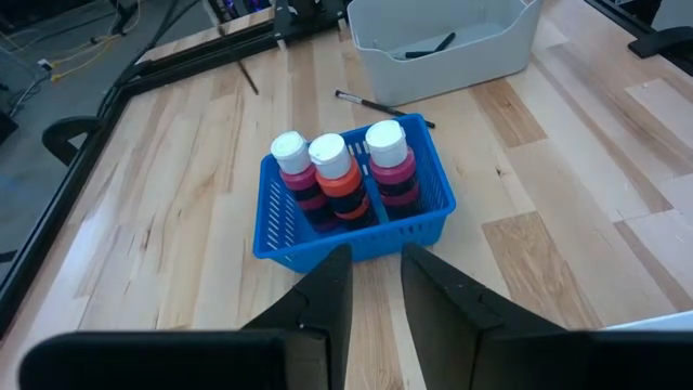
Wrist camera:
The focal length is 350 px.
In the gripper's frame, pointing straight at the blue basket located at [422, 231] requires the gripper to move down.
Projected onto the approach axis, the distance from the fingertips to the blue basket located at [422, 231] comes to 14.4 cm.
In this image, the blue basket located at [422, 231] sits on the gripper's right.
